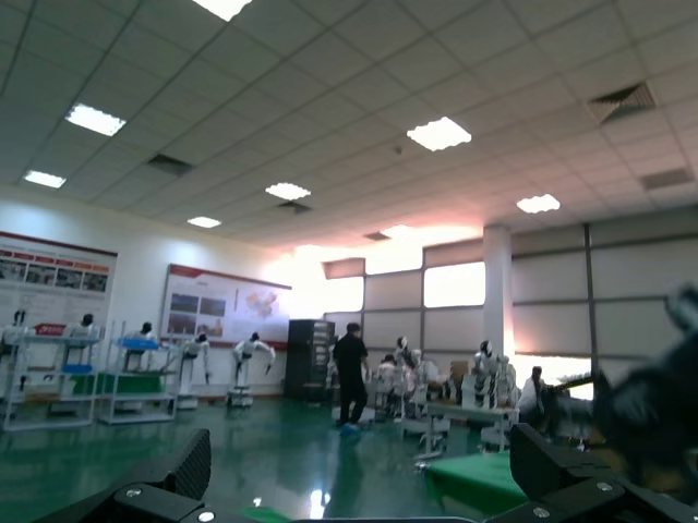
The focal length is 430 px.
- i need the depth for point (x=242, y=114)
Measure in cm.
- 477.3 cm
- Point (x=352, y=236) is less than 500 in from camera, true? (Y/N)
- Y
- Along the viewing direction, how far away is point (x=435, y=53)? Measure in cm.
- 369.1 cm
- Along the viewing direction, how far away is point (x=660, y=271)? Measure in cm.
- 652.4 cm
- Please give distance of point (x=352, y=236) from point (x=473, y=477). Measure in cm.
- 735.4 cm
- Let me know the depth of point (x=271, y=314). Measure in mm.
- 9800 mm
